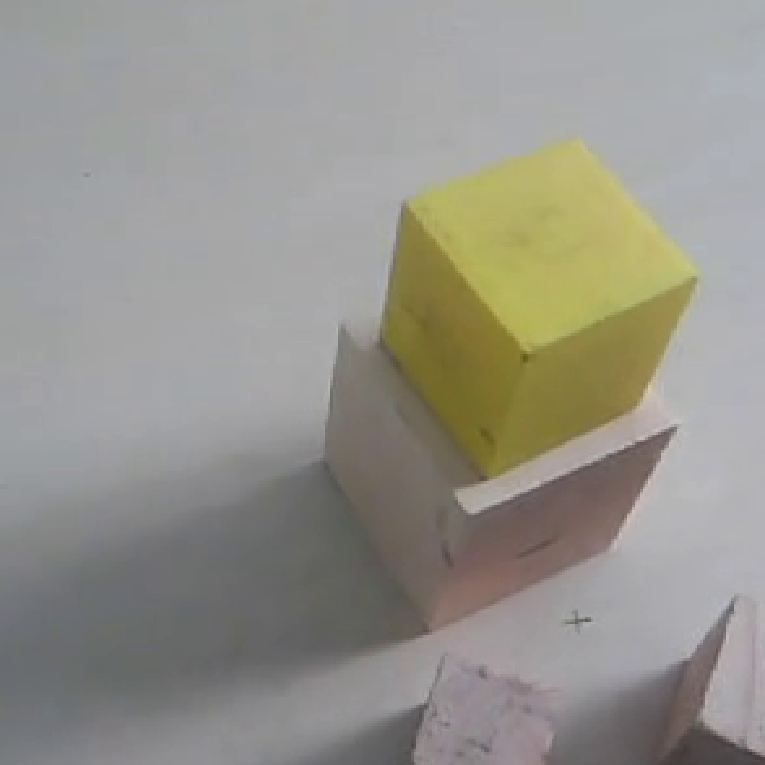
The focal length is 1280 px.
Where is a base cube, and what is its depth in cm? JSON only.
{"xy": [459, 537], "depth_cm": 38.4}
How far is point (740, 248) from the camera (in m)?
0.551
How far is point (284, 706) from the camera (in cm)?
42.2
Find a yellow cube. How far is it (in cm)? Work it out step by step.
Location: (539, 295)
Opposite edges: (414, 385), (645, 211)
Apparent span = √((645 − 414)² + (385 − 211)²) = 289 px
Physical span ≈ 8.3 cm
Distance from the camera = focal length × physical span / apparent span = 1280 × 8.3 / 289 = 36.8 cm
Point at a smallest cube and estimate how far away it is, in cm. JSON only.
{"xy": [487, 724], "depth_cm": 38.3}
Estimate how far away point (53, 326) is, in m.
0.485
